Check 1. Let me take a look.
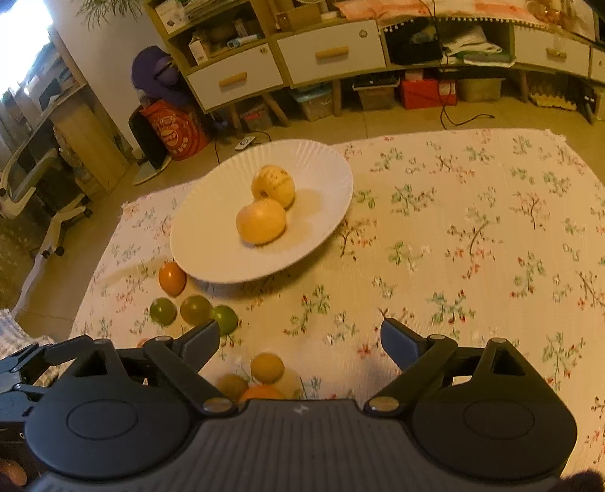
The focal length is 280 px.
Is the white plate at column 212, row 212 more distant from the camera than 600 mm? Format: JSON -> {"value": false}
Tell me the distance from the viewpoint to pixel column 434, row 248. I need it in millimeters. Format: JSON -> {"value_mm": 230}
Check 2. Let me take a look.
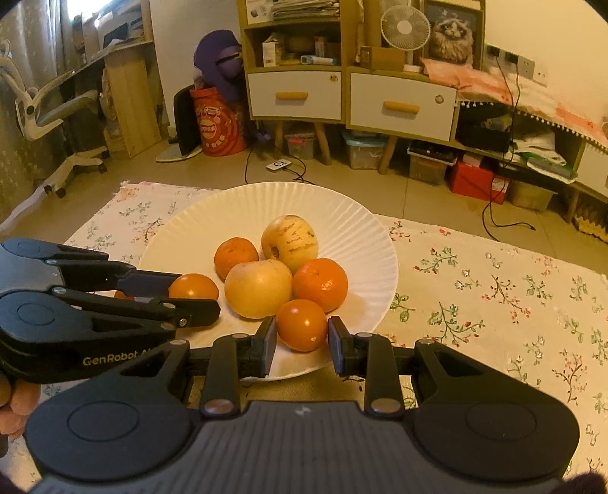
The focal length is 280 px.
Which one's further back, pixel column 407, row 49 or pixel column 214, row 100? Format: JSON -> {"value": "pixel column 214, row 100"}
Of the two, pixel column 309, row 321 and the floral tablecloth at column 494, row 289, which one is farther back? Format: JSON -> {"value": "floral tablecloth at column 494, row 289"}
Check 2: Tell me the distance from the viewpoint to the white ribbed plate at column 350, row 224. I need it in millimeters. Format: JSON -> {"value_mm": 250}
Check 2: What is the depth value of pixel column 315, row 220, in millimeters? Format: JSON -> {"value_mm": 269}
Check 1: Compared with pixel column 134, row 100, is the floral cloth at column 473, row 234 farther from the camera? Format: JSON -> {"value": false}
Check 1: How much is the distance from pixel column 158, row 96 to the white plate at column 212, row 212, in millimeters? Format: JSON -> {"value_mm": 1073}
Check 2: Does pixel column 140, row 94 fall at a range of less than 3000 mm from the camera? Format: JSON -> {"value": true}
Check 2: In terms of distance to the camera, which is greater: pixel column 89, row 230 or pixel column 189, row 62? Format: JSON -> {"value": "pixel column 189, row 62"}
